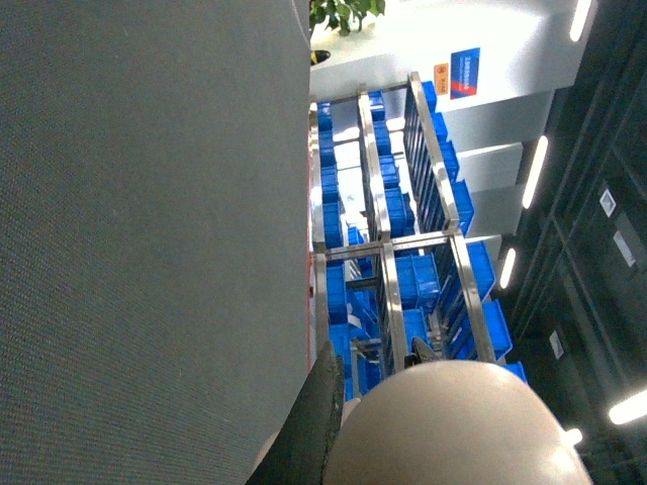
I need to know: is the surface at (47, 412) nearer the camera than the surface at (293, 299) is? (Y/N)
Y
Which one is farther, camera-wise: the surface at (312, 395) or the surface at (206, 467)?
the surface at (206, 467)
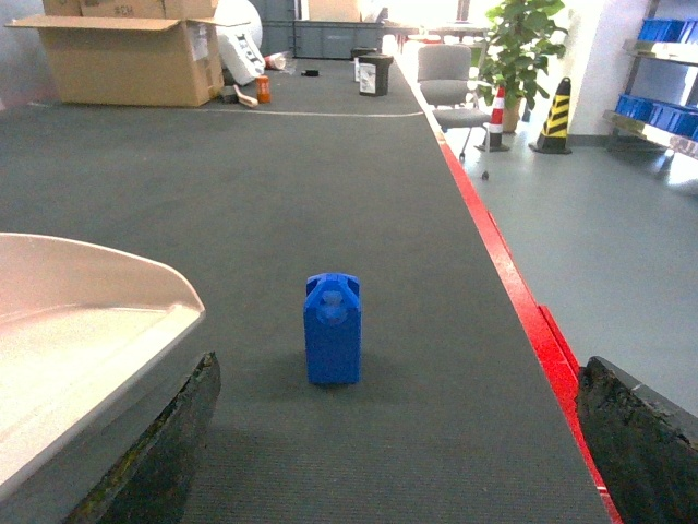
I need to know: is the surface at (550, 465) nearer the camera than the surface at (167, 132) is? (Y/N)
Y
Which one is farther, camera-wise: the surface at (277, 404) or the surface at (118, 349)?
the surface at (277, 404)
